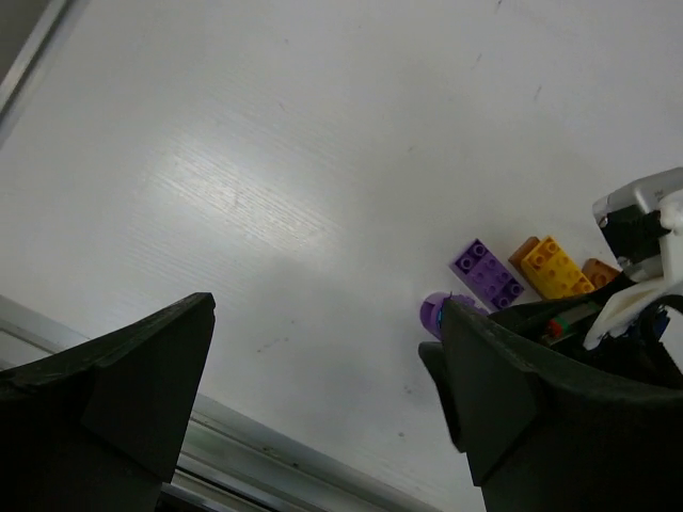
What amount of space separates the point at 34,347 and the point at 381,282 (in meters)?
0.289

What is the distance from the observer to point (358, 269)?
1.189ft

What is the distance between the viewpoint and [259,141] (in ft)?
1.154

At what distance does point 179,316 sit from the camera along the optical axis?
122 millimetres

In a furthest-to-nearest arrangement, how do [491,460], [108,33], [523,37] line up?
[523,37] → [108,33] → [491,460]

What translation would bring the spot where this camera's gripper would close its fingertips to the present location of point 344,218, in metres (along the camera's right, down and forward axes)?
(0.008, -0.052, 0.211)

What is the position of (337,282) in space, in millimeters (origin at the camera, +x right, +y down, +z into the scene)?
(-3, 19, 360)

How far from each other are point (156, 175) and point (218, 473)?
0.833 feet

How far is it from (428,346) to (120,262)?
0.252 metres

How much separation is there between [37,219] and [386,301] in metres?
0.292

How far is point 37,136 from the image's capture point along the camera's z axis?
0.331 m

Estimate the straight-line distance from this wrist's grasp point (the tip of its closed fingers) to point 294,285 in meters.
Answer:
0.209

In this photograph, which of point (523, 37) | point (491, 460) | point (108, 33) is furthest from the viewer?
point (523, 37)

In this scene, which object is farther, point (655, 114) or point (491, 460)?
point (655, 114)

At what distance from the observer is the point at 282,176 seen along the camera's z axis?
35.4 cm

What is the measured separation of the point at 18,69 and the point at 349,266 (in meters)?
0.312

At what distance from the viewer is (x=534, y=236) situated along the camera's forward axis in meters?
0.383

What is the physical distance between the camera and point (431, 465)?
372 mm

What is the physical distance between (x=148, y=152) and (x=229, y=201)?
0.250 ft

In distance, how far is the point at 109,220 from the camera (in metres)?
0.338

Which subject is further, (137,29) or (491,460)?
(137,29)

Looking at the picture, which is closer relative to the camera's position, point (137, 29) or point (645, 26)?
point (137, 29)

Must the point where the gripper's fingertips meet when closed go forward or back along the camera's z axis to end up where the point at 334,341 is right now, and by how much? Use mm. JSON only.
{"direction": "forward", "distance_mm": 211}

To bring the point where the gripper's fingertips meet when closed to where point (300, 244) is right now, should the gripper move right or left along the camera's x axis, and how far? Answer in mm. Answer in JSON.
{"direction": "left", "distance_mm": 29}

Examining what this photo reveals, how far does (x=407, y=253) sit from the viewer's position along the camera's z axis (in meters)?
0.368

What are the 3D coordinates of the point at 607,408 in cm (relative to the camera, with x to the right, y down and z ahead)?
(3.6, 2.0, 5.6)

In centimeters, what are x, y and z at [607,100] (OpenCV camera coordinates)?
(25.2, -15.1, 39.2)
